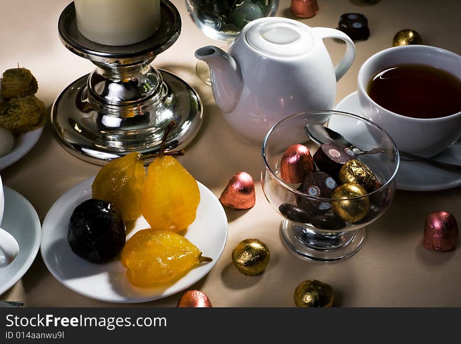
**0.9 inches: is the candied yellow fruit near x=158, y=257 wider than that?
[a] No
[b] Yes**
b

**In actual size, not how it looks in the picture, is the candied yellow fruit near x=158, y=257 or the small white plate near x=114, y=271 bigger?
[a] the candied yellow fruit
[b] the small white plate**
b

**From the camera, how far is the teapot lid?
[a] 19.4 inches
[b] 33.0 inches**
b

**how wide the glass dessert bowl is?
[a] 2.5 inches
[b] 8.4 inches
[c] 4.6 inches
[d] 15.4 inches**
c

**1 inch of clearance, enough for the dark prune near x=96, y=231?
[a] Yes
[b] No**
b

